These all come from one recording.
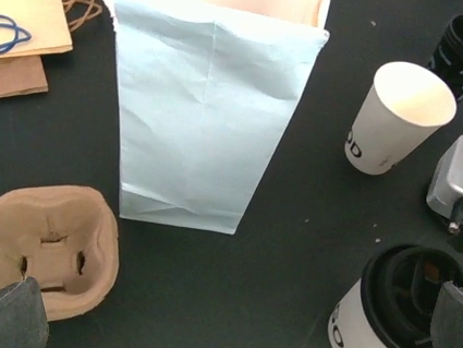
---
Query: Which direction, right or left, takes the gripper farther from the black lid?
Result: left
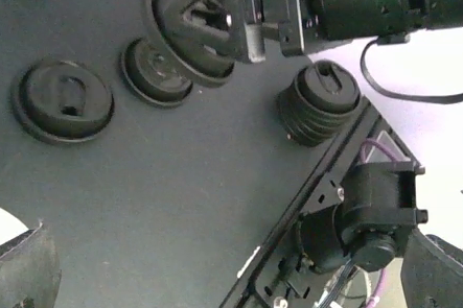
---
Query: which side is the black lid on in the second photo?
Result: left
